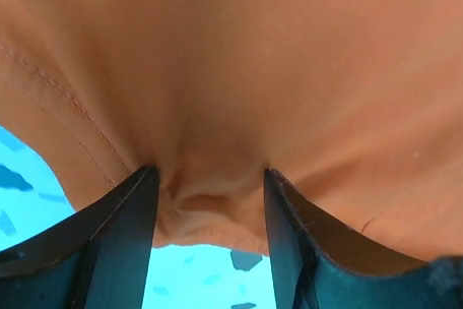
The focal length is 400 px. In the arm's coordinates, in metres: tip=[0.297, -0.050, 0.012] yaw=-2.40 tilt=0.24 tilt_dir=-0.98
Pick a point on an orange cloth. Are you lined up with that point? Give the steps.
Orange cloth: at (334, 24)
Going straight down, the gripper lands at: (210, 173)
Gap right in the image ≈ 0.040 m
Gap up in the image ≈ 0.057 m
Image right, in the arm's axes = (cos(yaw), sin(yaw)) = (cos(-2.40), sin(-2.40)) = (-0.737, -0.675)
Image up, in the arm's axes = (-sin(yaw), cos(yaw)) = (0.675, -0.737)
Move = gap right · image right + gap up · image up = 0.040 · (-0.737, -0.675) + 0.057 · (0.675, -0.737) = (0.009, -0.069) m
New position = tip + move = (0.297, -0.050) + (0.009, -0.069) = (0.306, -0.119) m
Distance to move = √(0.009² + (-0.069)²) = 0.070 m
Lined up (within 0.02 m)? 0.070 ≥ 0.02, so no
